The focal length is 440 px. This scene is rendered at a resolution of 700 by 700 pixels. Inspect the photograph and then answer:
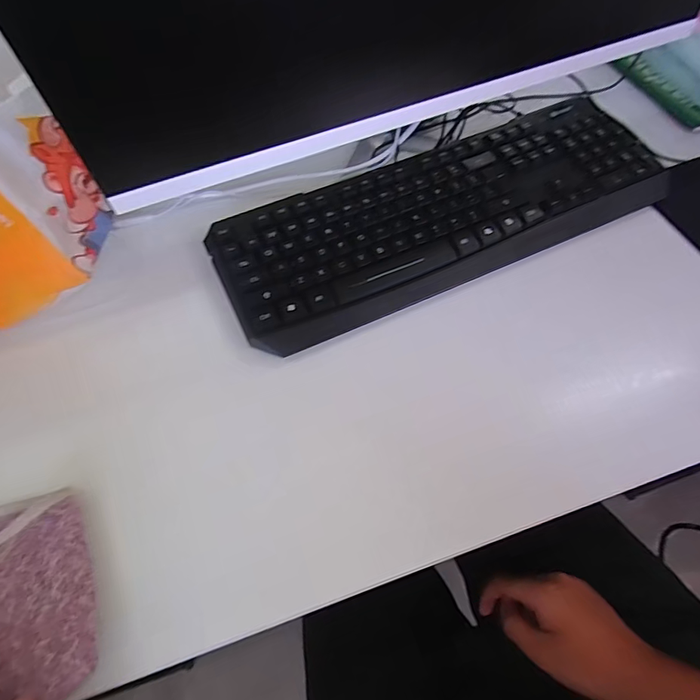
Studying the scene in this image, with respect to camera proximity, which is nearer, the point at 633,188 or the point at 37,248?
the point at 37,248

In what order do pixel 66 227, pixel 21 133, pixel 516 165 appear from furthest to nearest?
1. pixel 516 165
2. pixel 66 227
3. pixel 21 133

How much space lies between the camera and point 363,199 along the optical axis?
0.414 metres

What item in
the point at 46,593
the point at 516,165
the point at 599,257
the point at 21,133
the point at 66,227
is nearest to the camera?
the point at 46,593

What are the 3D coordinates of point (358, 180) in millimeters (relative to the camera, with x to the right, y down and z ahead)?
(8, -164, 428)

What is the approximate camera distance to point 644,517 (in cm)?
105.9

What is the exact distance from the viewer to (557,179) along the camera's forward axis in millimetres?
425

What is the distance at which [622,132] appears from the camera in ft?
1.474

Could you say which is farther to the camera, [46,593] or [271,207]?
[271,207]

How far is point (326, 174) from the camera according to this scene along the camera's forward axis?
19.07 inches

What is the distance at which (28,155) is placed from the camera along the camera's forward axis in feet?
1.120

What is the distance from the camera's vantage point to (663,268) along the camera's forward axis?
0.435m

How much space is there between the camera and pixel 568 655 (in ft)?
1.137

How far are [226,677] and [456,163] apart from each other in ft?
3.415

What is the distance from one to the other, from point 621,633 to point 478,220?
36.1 centimetres

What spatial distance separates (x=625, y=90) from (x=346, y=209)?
1.383ft

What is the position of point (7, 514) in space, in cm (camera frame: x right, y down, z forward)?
(-23.4, 11.3, 30.2)

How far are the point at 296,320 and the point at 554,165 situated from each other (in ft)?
0.983

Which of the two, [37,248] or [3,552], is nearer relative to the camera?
[3,552]

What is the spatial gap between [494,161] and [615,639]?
0.427m

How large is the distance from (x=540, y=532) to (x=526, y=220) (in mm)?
305

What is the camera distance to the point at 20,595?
26.4cm

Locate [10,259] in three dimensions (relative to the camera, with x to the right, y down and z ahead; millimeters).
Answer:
(-275, -73, 357)
